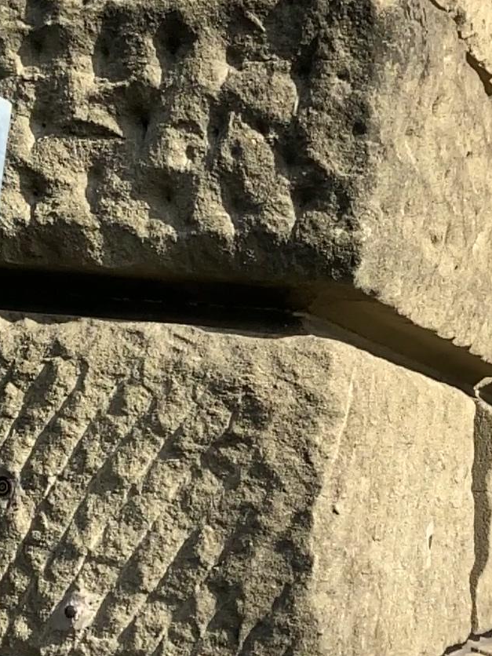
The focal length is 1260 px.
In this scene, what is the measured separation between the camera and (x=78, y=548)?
1.59 m

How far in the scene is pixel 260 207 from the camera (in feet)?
5.13

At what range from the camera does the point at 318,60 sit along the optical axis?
1572 millimetres

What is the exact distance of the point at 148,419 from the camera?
1.58 meters

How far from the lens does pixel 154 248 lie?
1.60m

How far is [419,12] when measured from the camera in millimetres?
1710

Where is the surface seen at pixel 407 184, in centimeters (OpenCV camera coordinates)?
(22, -20, 173)

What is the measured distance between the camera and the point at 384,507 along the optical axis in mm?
1766

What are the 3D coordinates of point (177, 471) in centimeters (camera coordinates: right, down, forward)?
(-8, 18, 156)

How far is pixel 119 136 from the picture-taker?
165cm

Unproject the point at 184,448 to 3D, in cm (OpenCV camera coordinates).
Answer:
(-8, 15, 156)

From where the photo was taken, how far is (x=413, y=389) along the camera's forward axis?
188 cm
